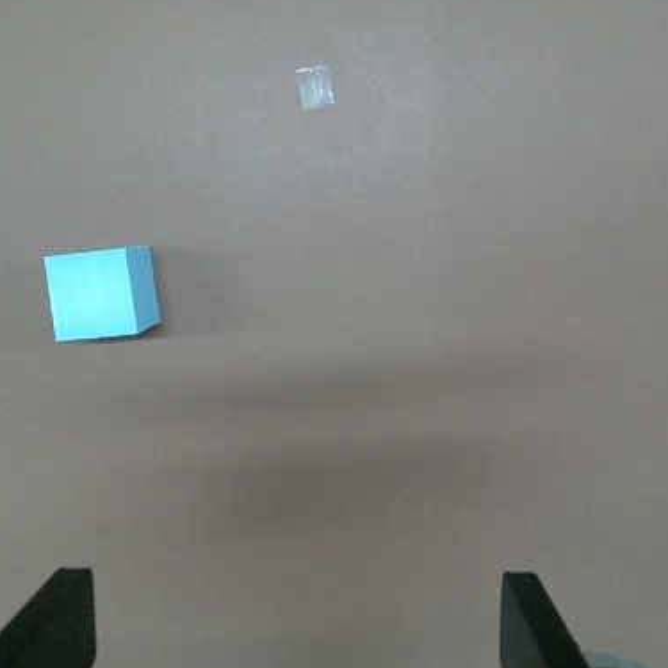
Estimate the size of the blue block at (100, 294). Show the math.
Real size: about 7.3 cm
Edge pixels: (50, 300), (153, 288)
Size in the image = sqrt((153 - 50)^2 + (300 - 288)^2) = 104 px
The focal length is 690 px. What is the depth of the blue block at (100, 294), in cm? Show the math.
Depth = focal length * real size / size in the image = 690 * 7.3 / 104 = 48.4 cm
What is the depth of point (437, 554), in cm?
58.3
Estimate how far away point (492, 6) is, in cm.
51.0
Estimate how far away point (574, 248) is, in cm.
54.0
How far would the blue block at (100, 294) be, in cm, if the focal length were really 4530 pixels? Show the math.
Depth = focal length * real size / size in the image = 4530 * 7.3 / 104 = 318.0 cm
